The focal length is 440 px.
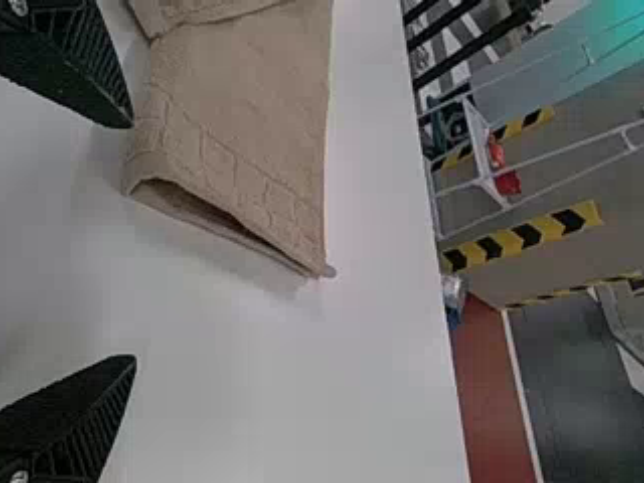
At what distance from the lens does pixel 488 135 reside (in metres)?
2.283

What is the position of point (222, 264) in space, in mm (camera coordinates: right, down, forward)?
(-62, 14, 269)

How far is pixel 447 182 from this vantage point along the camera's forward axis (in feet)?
8.487

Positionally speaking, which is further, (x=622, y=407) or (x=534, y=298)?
(x=622, y=407)

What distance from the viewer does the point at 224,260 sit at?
27.1 cm

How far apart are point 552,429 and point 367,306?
312.0 cm

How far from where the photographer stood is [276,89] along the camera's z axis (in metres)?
0.369

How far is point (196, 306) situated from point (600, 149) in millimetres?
2313

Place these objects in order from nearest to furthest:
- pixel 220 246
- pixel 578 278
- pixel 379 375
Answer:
1. pixel 220 246
2. pixel 379 375
3. pixel 578 278

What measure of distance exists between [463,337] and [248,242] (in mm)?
2326

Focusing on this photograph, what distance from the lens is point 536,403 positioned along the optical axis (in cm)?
280.6

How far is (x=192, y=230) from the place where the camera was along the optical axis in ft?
0.855

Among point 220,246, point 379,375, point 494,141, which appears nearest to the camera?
point 220,246

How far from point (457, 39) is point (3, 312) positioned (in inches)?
225.25

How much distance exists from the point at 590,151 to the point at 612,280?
2.805 ft

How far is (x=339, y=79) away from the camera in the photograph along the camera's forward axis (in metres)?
0.481

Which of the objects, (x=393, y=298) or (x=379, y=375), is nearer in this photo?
(x=379, y=375)

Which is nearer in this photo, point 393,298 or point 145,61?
point 145,61

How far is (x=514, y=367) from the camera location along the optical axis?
2.717 meters

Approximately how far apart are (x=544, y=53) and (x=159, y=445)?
9.229 feet

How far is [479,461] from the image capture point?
2.035 meters

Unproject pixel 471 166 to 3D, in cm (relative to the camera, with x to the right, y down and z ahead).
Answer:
(85.0, -42.9, 250.3)

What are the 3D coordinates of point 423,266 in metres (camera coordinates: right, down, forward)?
(0.108, 0.027, 0.471)
